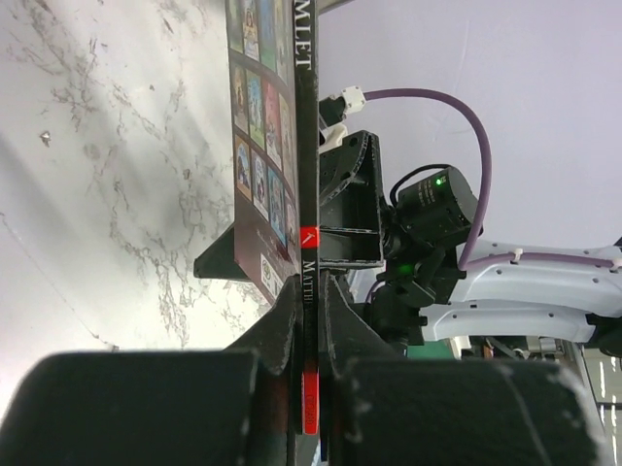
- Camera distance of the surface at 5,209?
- 8.8 inches from the camera.
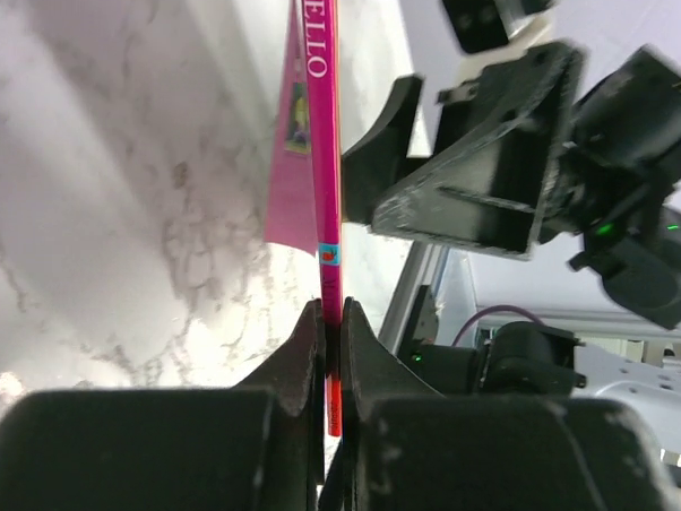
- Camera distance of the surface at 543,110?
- 7.8 inches from the camera.
